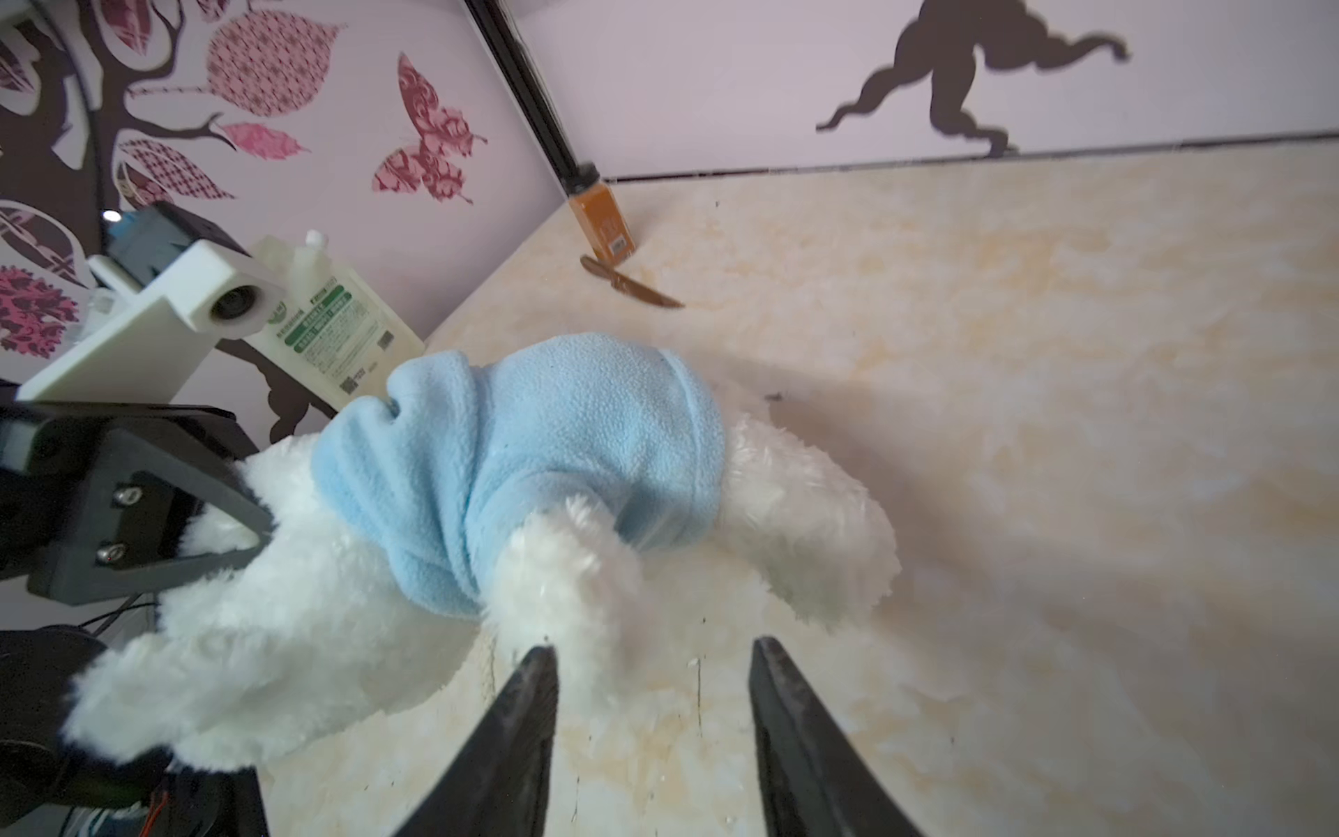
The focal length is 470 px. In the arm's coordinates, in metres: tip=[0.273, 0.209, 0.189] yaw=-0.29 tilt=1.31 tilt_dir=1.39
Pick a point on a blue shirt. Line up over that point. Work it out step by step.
Blue shirt: at (588, 416)
Going straight down, the gripper lands at: (800, 810)
Error right in the picture ≈ -0.024 m
Error up in the picture ≈ 0.080 m
Picture right, in the arm's axes = (cos(yaw), sin(yaw)) = (cos(-0.29), sin(-0.29)) = (0.958, -0.286)
Picture up, in the arm's axes = (-sin(yaw), cos(yaw)) = (0.286, 0.958)
Move = error right × picture right + error up × picture up = -0.024 × (0.958, -0.286) + 0.080 × (0.286, 0.958) = (0.000, 0.084) m
Goal = tip + move = (0.273, 0.209) + (0.000, 0.084) = (0.273, 0.293) m
Length of the move = √(0.000² + 0.084²) = 0.084 m
Lined up already (within 0.02 m)? 0.084 ≥ 0.02, so no
